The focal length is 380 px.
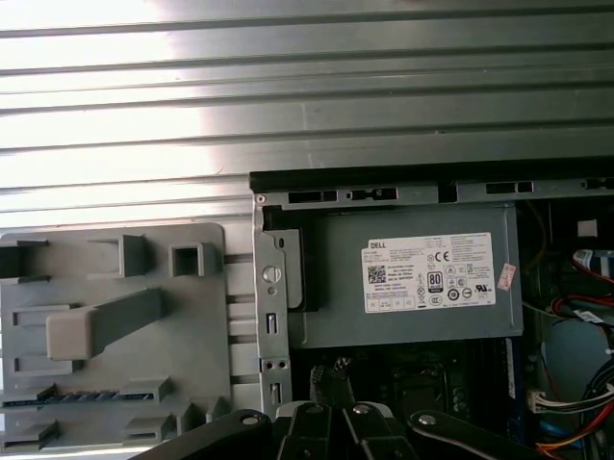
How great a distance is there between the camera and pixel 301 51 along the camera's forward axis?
388 mm

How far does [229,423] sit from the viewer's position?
97 mm

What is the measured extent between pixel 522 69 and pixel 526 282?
0.709ft

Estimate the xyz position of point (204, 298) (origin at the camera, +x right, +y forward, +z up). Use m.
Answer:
(-0.100, 0.370, -0.067)

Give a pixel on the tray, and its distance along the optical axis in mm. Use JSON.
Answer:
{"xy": [201, 317], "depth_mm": 369}

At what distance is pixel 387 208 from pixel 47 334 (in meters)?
0.219

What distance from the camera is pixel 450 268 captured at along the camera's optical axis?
8.76 inches

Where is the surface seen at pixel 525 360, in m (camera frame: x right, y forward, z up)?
(0.205, 0.353, -0.122)

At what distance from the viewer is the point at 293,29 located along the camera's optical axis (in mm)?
389

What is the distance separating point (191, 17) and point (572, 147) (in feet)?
1.341

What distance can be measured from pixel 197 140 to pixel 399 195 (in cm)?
24.4

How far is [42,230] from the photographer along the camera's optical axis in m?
0.376

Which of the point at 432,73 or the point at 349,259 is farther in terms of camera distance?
the point at 432,73

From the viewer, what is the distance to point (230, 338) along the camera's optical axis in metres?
0.373

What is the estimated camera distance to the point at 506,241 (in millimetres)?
224

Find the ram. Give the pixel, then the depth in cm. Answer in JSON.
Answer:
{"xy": [76, 396], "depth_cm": 35.6}

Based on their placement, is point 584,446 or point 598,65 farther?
point 598,65

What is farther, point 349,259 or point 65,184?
point 65,184

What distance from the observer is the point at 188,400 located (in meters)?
0.363
